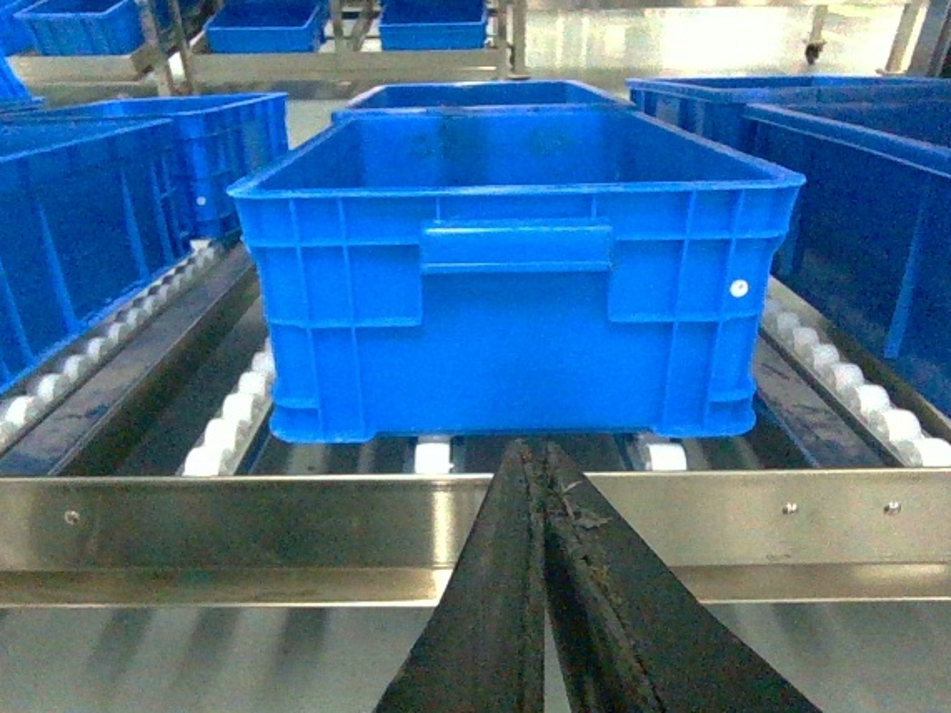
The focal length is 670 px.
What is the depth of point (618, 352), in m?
0.398
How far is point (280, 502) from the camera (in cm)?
36.6
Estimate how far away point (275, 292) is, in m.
0.391
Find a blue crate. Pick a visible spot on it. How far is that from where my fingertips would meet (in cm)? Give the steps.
Where the fingertips would meet: pixel (517, 496), depth ≈ 10.1 cm
Blue crate: pixel (418, 252), depth ≈ 37.1 cm
Forward = object depth - fingertip depth = 37.1 - 10.1 = 27.0 cm
Right of the fingertips ≈ -3.1 cm
Down from the fingertips ≈ -7.5 cm
Total distance = sqrt(forward^2 + right^2 + down^2) = sqrt(27.0^2 + (-3.1)^2 + (-7.5)^2) = 28.2 cm
